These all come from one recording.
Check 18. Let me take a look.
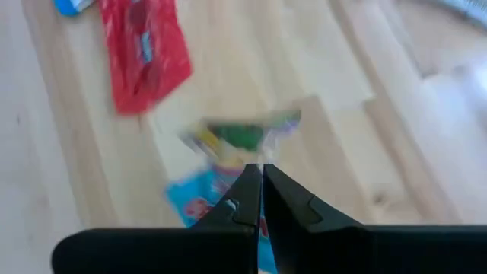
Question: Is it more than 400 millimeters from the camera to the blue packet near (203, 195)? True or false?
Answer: false

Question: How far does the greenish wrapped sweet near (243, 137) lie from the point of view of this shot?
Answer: 194 millimeters or so.

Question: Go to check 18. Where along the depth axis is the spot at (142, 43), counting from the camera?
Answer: 200 millimeters.

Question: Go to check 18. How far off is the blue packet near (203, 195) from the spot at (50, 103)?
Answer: About 145 millimeters.

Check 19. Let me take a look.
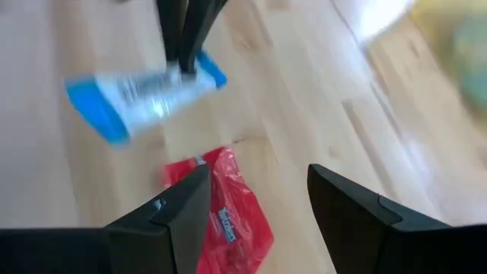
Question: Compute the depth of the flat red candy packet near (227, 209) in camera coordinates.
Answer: Around 195 millimeters.

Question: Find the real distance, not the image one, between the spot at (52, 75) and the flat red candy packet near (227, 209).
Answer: Just about 196 millimeters.

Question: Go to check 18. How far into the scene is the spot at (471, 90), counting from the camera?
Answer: Approximately 200 millimeters.

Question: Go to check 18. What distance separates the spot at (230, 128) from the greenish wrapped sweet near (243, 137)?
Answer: My estimate is 11 millimeters.

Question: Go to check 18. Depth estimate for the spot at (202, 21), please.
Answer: Somewhere near 213 millimeters.

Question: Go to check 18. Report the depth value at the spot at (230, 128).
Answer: Approximately 195 millimeters.

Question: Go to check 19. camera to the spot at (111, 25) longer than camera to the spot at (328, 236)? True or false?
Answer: true

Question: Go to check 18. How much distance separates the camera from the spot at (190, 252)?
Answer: 36 millimeters, roughly.

